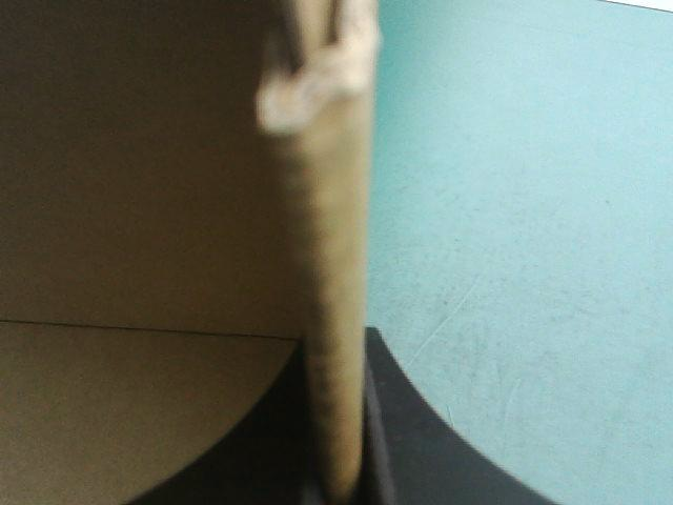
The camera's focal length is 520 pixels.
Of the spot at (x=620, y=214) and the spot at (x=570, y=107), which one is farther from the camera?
the spot at (x=570, y=107)
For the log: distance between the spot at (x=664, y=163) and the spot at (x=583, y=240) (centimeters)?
8.4 cm
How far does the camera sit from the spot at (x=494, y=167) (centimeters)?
32.0 cm
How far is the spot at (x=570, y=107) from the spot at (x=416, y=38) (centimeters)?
12.5 cm
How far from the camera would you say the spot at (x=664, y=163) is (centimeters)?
31.7 cm
